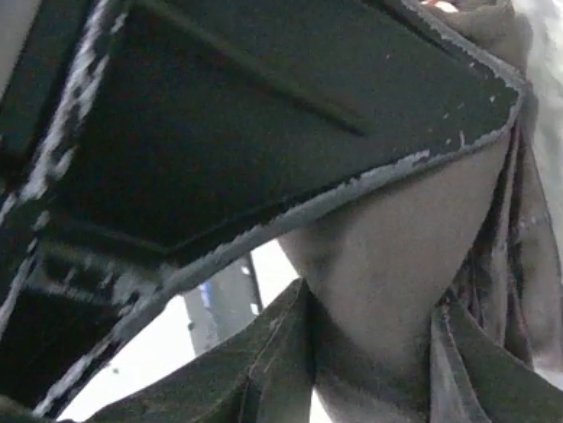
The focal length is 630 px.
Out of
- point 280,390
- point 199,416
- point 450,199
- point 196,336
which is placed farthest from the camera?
point 196,336

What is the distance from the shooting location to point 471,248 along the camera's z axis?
141 mm

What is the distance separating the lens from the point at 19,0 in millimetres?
80

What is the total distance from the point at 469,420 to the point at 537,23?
0.091m

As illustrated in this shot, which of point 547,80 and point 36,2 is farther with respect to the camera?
point 547,80

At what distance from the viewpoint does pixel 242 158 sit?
0.349ft

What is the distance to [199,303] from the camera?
0.395 m

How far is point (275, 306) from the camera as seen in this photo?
129 mm

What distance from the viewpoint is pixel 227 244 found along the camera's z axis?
0.343 feet

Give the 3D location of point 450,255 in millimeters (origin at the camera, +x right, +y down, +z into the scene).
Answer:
(35, 9, 126)

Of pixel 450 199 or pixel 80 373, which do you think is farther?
pixel 450 199

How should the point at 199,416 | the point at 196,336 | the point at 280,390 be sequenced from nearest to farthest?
1. the point at 199,416
2. the point at 280,390
3. the point at 196,336

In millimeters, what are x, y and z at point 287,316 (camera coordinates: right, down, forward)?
(1, 20, 118)

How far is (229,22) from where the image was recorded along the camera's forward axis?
3.89 inches

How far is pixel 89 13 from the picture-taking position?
0.083 meters

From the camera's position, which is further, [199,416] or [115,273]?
[115,273]

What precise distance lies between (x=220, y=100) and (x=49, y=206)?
0.097 ft

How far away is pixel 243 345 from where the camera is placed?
4.12 inches

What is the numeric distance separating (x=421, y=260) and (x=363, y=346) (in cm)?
2.1

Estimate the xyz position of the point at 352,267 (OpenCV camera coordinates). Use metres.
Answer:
(0.014, 0.011, 0.124)

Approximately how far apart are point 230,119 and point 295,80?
13 millimetres
